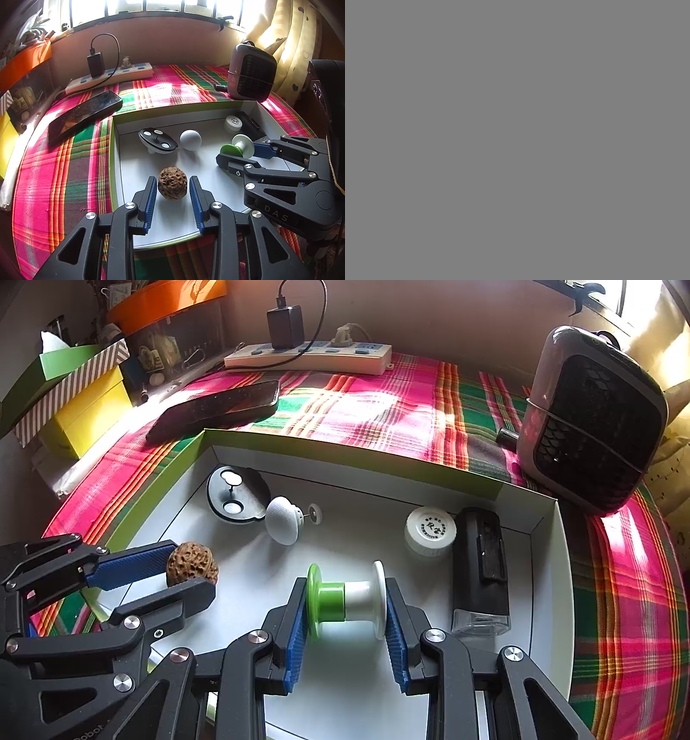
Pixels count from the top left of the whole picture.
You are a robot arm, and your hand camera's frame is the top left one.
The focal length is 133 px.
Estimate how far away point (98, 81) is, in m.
0.275
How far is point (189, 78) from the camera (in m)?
0.328
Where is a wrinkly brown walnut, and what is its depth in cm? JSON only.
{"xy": [172, 183], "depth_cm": 10.8}
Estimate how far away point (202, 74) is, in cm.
35.9
